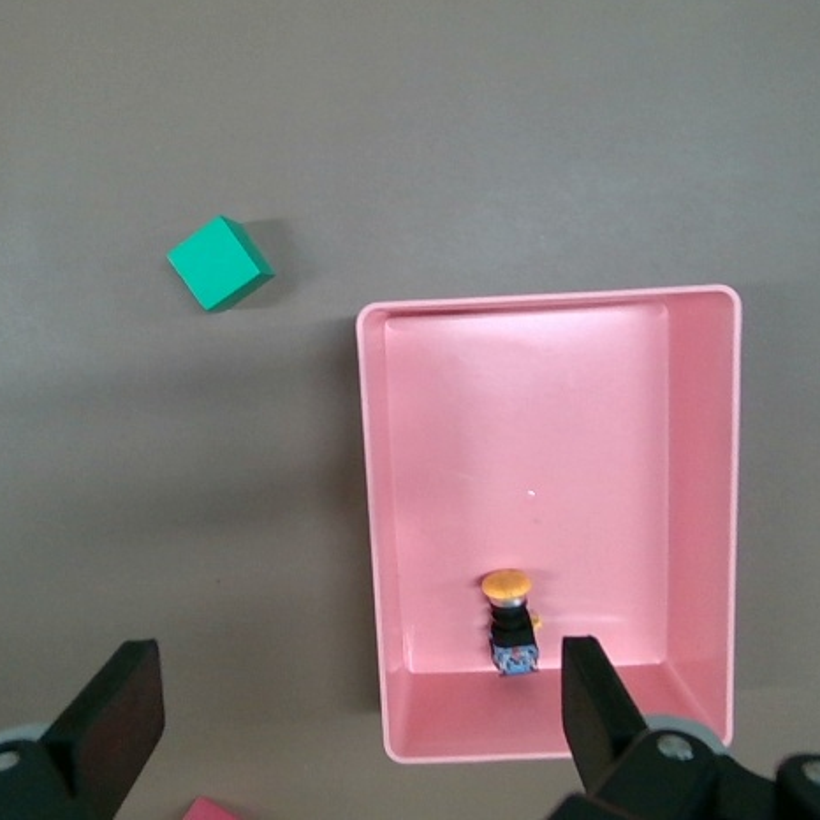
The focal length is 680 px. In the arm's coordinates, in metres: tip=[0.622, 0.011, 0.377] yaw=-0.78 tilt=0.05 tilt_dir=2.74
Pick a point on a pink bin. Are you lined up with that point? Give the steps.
Pink bin: at (553, 433)
Spot straight below the gripper: (412, 411)
Gap right in the image ≈ 0.110 m
Gap up in the image ≈ -0.019 m
Image right, in the arm's axes = (cos(yaw), sin(yaw)) = (cos(-0.78), sin(-0.78)) = (0.711, -0.703)
Image up, in the arm's axes = (-sin(yaw), cos(yaw)) = (0.703, 0.711)
Move = gap right * image right + gap up * image up = 0.110 * (0.711, -0.703) + (-0.019) * (0.703, 0.711) = (0.065, -0.091) m
New position = tip + move = (0.622, 0.011) + (0.065, -0.091) = (0.687, -0.080) m
Length of the move = sqrt(0.065^2 + (-0.091)^2) = 0.112 m
Lined up (within 0.02 m)? 0.112 >= 0.02, so no
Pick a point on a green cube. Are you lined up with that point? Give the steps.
Green cube: at (217, 261)
Spot straight below the gripper: (412, 411)
Gap right in the image ≈ -0.135 m
Gap up in the image ≈ 0.114 m
Image right, in the arm's axes = (cos(yaw), sin(yaw)) = (cos(-0.78), sin(-0.78)) = (0.711, -0.703)
Image up, in the arm's axes = (-sin(yaw), cos(yaw)) = (0.703, 0.711)
Move = gap right * image right + gap up * image up = -0.135 * (0.711, -0.703) + 0.114 * (0.703, 0.711) = (-0.016, 0.176) m
New position = tip + move = (0.622, 0.011) + (-0.016, 0.176) = (0.606, 0.187) m
Length of the move = sqrt((-0.016)^2 + 0.176^2) = 0.177 m
Lined up (within 0.02 m)? 0.177 >= 0.02, so no
